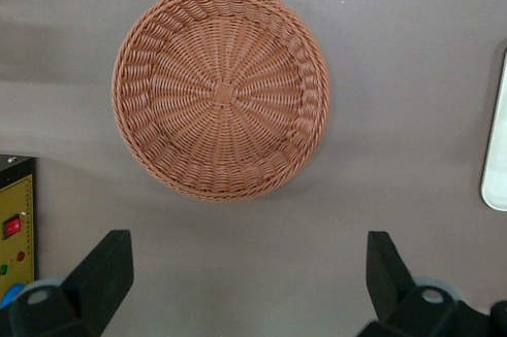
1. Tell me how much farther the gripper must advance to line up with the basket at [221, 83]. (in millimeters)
421 millimeters
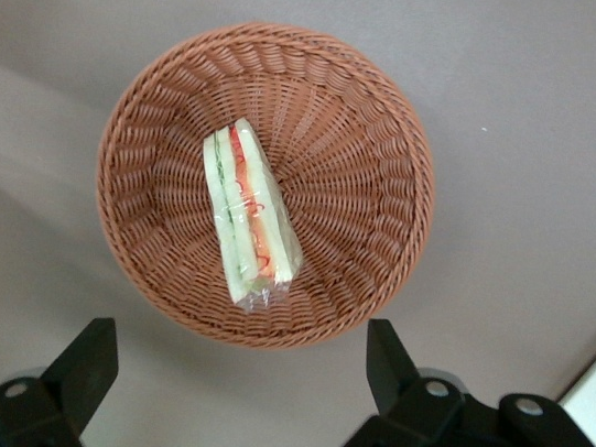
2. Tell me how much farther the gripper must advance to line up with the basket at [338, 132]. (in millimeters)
242 millimeters
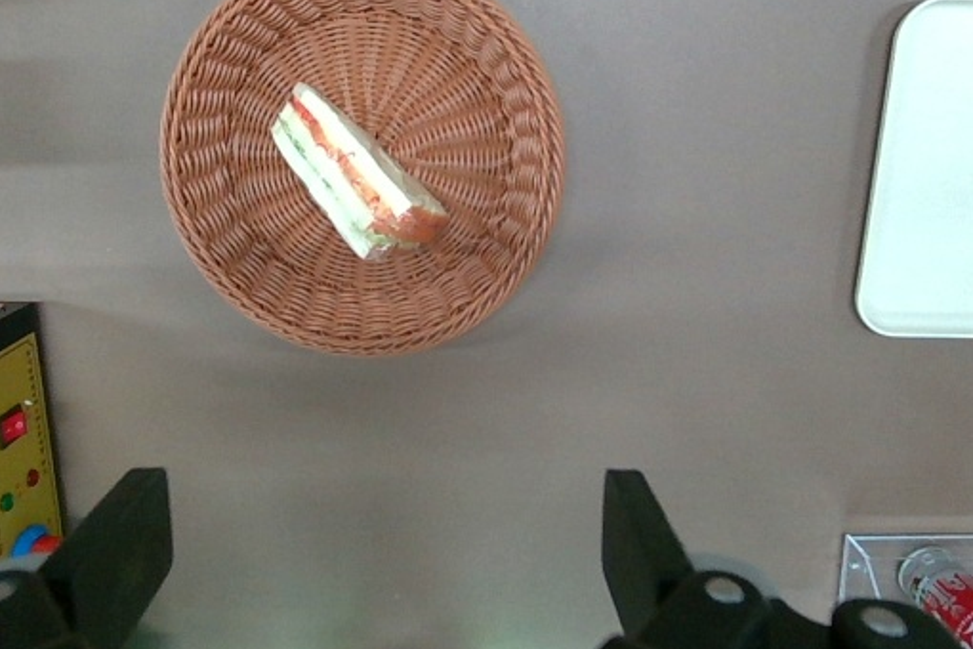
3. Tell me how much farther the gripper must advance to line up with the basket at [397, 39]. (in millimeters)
420 millimeters
